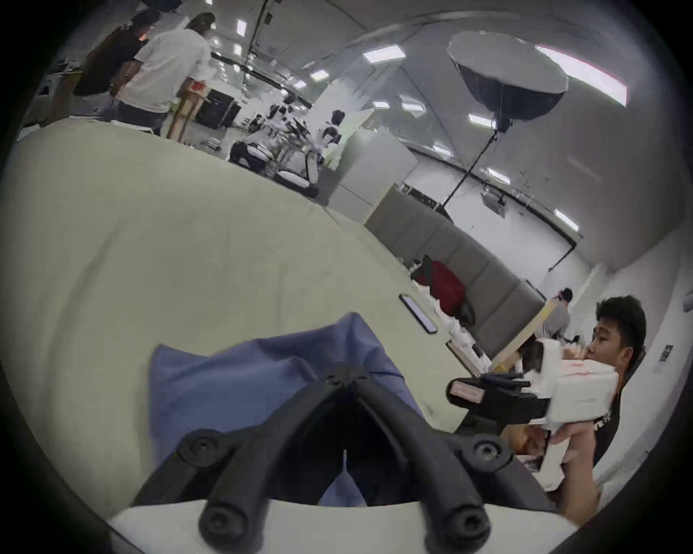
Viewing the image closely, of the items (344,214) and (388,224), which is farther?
(344,214)

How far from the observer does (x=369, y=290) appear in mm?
522

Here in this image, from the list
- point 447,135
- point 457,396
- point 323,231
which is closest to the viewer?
point 457,396

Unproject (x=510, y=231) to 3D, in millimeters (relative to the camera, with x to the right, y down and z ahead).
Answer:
(4878, -1373, 4783)

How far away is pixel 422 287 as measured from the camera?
82.2cm

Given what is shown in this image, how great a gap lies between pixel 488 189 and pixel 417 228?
21.163 feet

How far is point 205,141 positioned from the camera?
9.135 ft

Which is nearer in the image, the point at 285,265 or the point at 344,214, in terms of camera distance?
the point at 285,265

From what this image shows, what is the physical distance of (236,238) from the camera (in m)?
0.333

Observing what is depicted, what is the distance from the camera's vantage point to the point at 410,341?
17.14 inches

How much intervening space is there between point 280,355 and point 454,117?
313.74 inches

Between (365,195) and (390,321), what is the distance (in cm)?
320.7

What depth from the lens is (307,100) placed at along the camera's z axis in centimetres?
495.5

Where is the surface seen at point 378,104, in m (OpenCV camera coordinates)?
(1.065, -5.881, 5.271)

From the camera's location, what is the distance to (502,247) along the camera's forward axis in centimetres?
492.6

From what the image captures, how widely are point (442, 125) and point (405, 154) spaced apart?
5.338 meters

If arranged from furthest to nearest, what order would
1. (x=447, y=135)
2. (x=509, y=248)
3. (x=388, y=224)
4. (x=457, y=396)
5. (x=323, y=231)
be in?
(x=447, y=135), (x=509, y=248), (x=388, y=224), (x=323, y=231), (x=457, y=396)

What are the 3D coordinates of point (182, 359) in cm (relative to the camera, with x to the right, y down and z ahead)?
(-14.2, 7.0, 13.0)

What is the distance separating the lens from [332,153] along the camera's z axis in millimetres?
3184

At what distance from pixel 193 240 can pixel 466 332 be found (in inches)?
36.96

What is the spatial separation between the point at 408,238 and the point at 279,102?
3.331 m

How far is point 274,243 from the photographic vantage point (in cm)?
40.8

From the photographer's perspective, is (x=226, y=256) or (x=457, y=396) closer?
(x=457, y=396)
